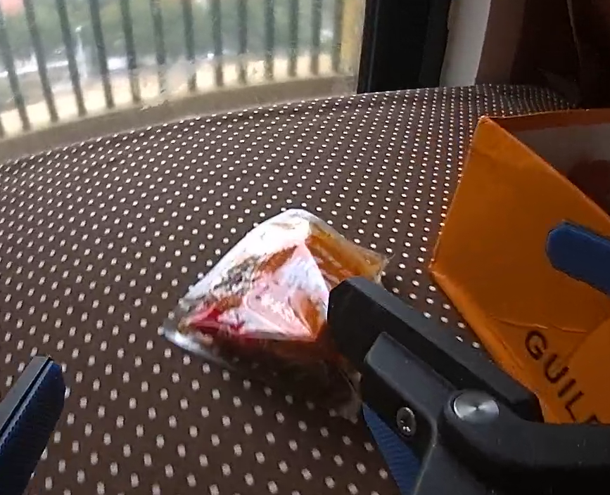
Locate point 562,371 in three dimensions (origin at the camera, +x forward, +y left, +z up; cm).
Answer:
(19.8, -14.0, -6.3)

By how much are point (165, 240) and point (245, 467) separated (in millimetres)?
162

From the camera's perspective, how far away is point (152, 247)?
280mm

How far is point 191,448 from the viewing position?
0.611 ft

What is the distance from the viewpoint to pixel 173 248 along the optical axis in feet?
0.920

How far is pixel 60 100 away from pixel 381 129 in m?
0.411

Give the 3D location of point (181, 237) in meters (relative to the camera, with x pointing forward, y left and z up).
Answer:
(0.289, 0.083, 0.007)

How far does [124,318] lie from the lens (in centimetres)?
23.8

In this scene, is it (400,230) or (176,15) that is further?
(176,15)

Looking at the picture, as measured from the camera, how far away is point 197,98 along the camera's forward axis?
0.605 meters

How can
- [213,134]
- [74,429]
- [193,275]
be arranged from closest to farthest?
[74,429]
[193,275]
[213,134]

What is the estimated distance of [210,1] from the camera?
51.3cm

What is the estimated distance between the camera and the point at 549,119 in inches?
9.86

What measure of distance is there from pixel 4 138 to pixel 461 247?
1.849 feet

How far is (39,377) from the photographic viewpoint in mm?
86

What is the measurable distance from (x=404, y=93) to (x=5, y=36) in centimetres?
49.0

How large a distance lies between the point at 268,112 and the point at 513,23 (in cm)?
42.7

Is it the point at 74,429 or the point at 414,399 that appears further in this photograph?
the point at 74,429

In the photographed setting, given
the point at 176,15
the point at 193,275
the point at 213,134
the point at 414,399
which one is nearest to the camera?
the point at 414,399

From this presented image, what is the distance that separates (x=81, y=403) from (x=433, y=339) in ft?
0.610

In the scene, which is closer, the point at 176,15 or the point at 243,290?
the point at 243,290

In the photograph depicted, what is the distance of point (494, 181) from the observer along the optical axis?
0.701 feet

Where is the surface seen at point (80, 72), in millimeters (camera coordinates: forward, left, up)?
(486, 283, 233)
